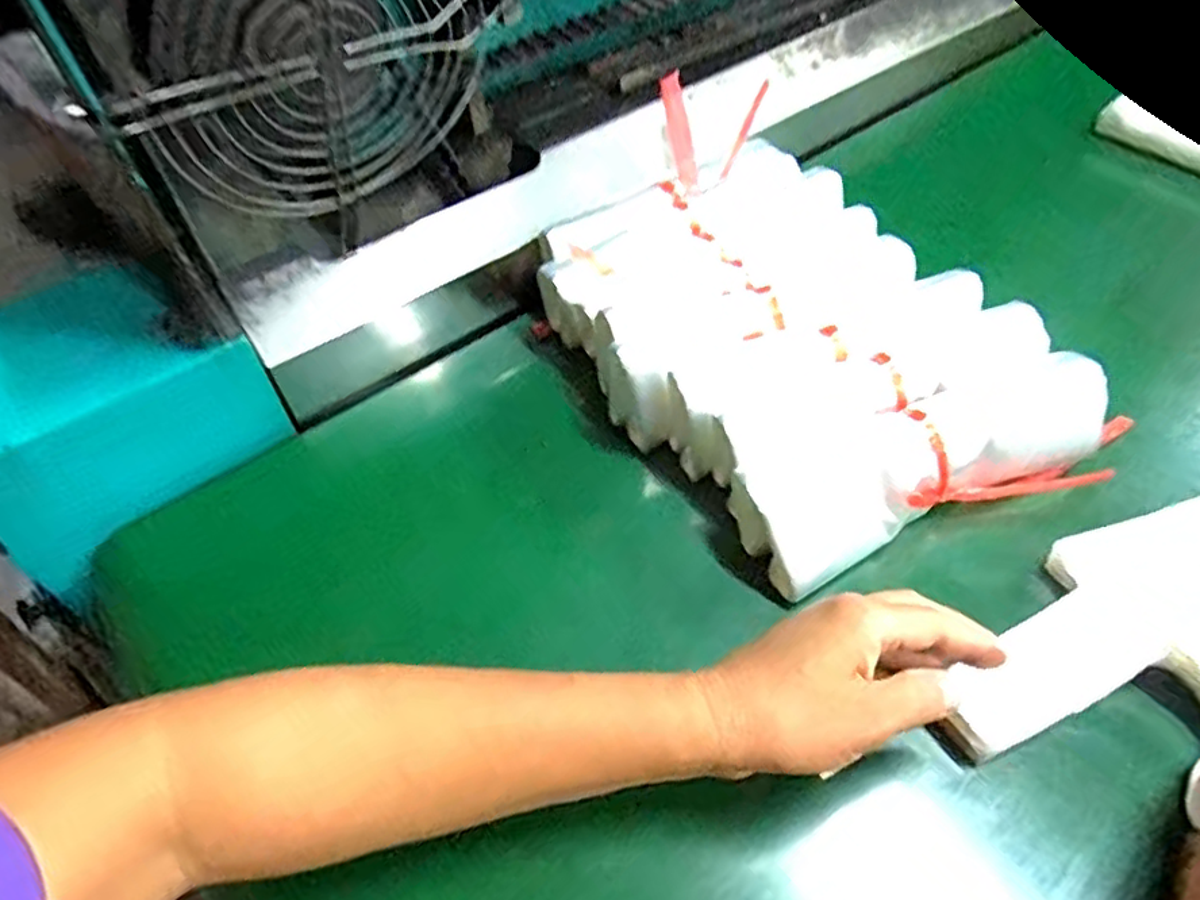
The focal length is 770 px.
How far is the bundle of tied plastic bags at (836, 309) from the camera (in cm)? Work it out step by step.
Opposite edges: (663, 79), (1128, 432)
Physical size ≈ 36.3 cm
Size in the image = sqrt((1128 - 663)^2 + (432 - 79)^2) = 584 px
Distance = focal length * physical size / size in the image = 770 * 36.3 / 584 = 47.9 cm
